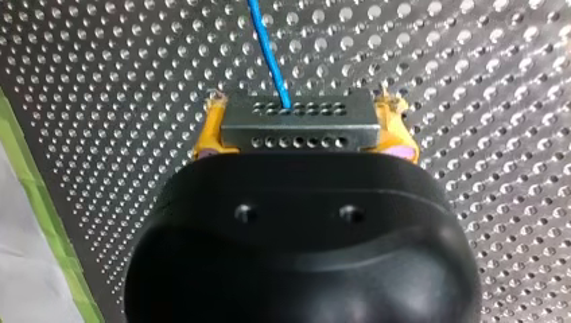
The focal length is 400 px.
For this image, is pixel (430, 78) less than 6 inches away from the camera?
Options: No | Yes
No

I want the one farther from the camera, pixel (35, 299) or the grey perforated connector at (300, 112).
Options: the grey perforated connector at (300, 112) | pixel (35, 299)
pixel (35, 299)

what depth is pixel (427, 19) at
Options: 23 inches | 11 inches
11 inches

Am I right that pixel (485, 63) is closer to the camera than pixel (198, 58), or not?
Options: No | Yes
Yes

Does the camera see pixel (84, 226) at a greater distance than pixel (27, 32)?
Options: No | Yes
Yes

How far off is pixel (35, 299) from the grey perforated connector at (300, 112)?
Options: 19 inches | 12 inches | 28 inches
28 inches

Distance of pixel (485, 63) relative to pixel (427, 19)? No need to be exact.
2 inches

